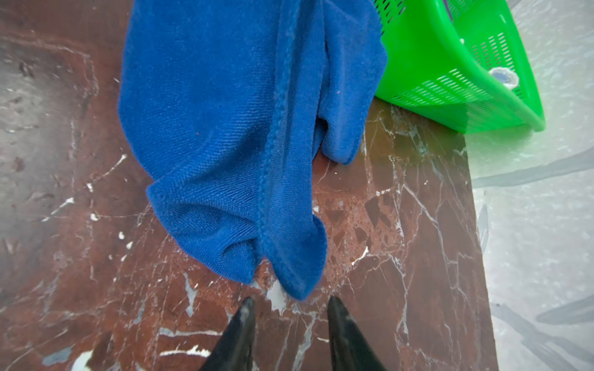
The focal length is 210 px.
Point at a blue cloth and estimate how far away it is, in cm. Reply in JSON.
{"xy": [250, 81], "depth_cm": 9.7}
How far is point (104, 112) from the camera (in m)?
0.116
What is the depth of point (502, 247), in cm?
35.0
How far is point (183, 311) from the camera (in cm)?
11.6
